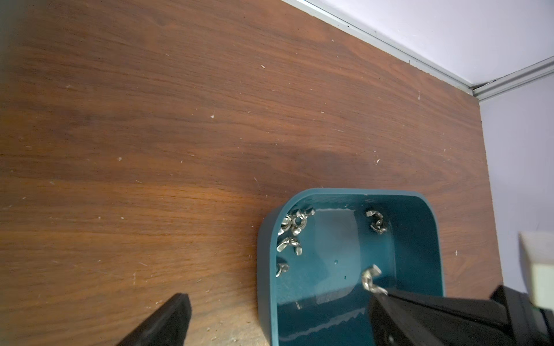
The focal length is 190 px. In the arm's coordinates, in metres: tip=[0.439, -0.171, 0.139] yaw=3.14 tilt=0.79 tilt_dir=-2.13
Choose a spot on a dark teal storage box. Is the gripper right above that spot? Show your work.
Dark teal storage box: pixel (312, 303)
Spot straight below the gripper: (223, 260)
Offset right in the picture: about 0.107 m
Offset up in the picture: about -0.053 m
Picture right, in the arm's axes = (cos(yaw), sin(yaw)) = (cos(3.14), sin(3.14)) = (-1.000, 0.002)
Picture up, in the arm's axes = (-sin(yaw), cos(yaw)) = (-0.002, -1.000)
Move = offset right * picture right + offset up * picture up = 0.107 * (-1.000, 0.002) + (-0.053) * (-0.002, -1.000) = (-0.107, 0.053) m
Target = tip + move = (0.439, -0.171) + (-0.107, 0.053) = (0.332, -0.118) m
Distance to move = sqrt((-0.107)^2 + 0.053^2) = 0.119 m
Lined up (within 0.02 m)? 0.119 >= 0.02, so no
